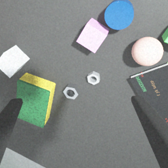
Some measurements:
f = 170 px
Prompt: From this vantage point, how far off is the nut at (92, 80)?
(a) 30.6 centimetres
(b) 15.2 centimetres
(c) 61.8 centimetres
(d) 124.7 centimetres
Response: (a) 30.6 centimetres

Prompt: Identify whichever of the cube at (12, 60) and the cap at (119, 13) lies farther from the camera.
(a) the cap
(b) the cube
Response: (b) the cube

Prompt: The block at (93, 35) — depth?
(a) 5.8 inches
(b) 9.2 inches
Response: (b) 9.2 inches

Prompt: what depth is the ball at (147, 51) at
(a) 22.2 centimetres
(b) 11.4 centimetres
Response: (a) 22.2 centimetres

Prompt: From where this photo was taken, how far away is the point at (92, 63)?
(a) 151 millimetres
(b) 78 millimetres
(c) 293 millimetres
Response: (c) 293 millimetres

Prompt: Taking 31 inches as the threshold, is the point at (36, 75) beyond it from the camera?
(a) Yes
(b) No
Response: (b) No

